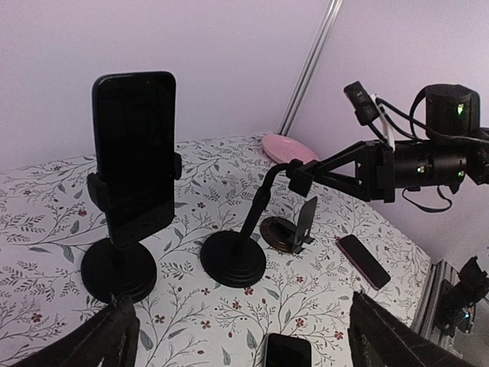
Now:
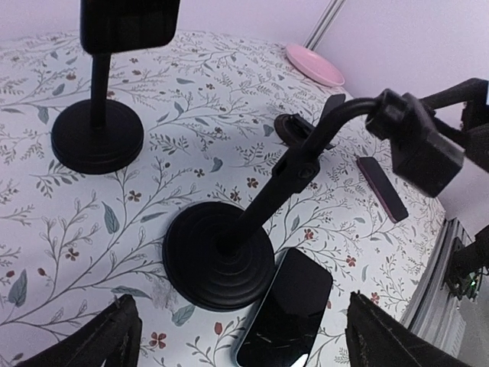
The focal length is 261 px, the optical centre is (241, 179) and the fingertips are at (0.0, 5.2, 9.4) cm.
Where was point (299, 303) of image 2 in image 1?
out of view
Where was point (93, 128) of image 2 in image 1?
[115, 268]
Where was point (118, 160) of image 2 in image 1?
[142, 293]
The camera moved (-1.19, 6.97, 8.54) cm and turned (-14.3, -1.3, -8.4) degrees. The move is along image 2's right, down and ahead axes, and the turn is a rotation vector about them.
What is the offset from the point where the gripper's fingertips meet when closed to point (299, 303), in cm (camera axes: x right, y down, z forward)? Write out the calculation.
Match in image 1: out of view, so can't triangulate
Estimated depth: about 24.0 cm
Right of the camera: about 5.9 cm
Down from the camera: about 12.5 cm
Offset = (right, down, depth) - fingertips = (5.9, 12.5, 24.0) - (0.0, 5.2, 9.4) = (5.9, 7.3, 14.6) cm
Between the fingers? no
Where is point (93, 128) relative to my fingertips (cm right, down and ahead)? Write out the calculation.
Match in image 1: (115, 268)
Lens distortion: too large to triangulate
Estimated depth: about 25.1 cm
Right of the camera: about -16.3 cm
Down from the camera: about -5.7 cm
Offset = (right, down, depth) - fingertips = (-16.3, -5.7, 25.1) - (0.0, 5.2, 9.4) = (-16.3, -10.9, 15.7) cm
Between the fingers? no
